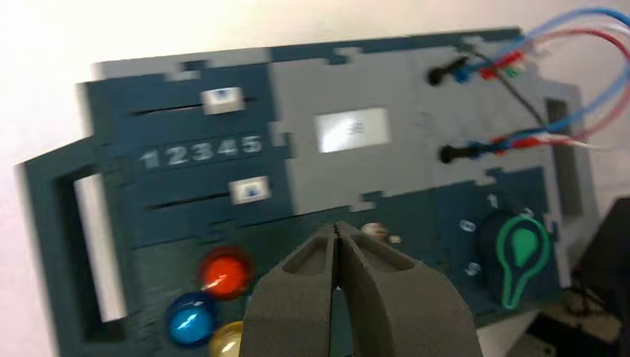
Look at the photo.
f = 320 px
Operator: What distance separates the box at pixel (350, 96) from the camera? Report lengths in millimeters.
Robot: 214 millimeters.
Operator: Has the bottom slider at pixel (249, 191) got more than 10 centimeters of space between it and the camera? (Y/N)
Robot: Y.
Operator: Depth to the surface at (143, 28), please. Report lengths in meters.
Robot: 0.224 meters.
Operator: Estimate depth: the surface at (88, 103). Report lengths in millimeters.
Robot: 179 millimeters.
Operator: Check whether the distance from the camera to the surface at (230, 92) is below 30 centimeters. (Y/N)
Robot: Y.
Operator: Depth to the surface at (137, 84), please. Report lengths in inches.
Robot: 7.3 inches.
